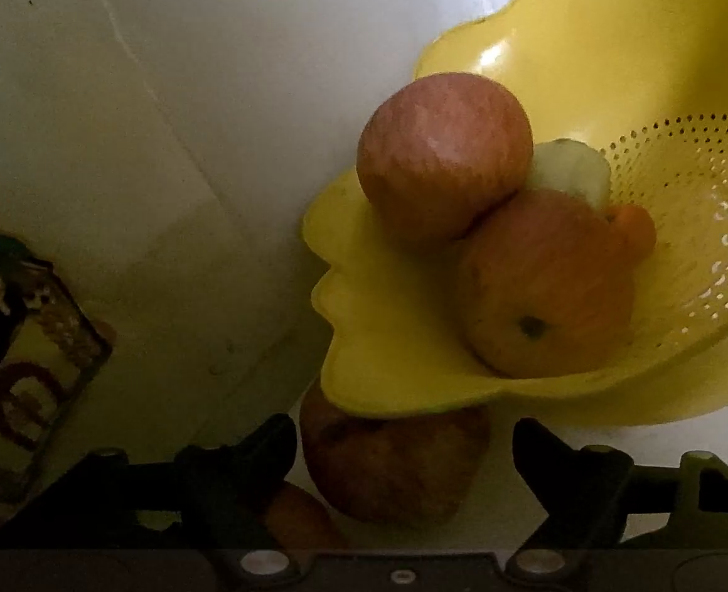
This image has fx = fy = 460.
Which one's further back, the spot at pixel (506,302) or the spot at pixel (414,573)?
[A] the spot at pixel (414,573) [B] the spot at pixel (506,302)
[B] the spot at pixel (506,302)
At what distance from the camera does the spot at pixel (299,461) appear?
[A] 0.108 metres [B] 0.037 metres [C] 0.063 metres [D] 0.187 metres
[D] 0.187 metres
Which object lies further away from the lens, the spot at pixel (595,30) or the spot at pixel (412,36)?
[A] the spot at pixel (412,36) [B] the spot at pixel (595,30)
[A] the spot at pixel (412,36)
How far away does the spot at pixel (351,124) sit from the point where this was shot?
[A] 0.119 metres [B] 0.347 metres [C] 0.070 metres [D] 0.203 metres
[D] 0.203 metres
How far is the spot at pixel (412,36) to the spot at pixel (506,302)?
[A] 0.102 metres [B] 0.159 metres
[B] 0.159 metres
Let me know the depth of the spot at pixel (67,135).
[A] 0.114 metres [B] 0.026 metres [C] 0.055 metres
[A] 0.114 metres
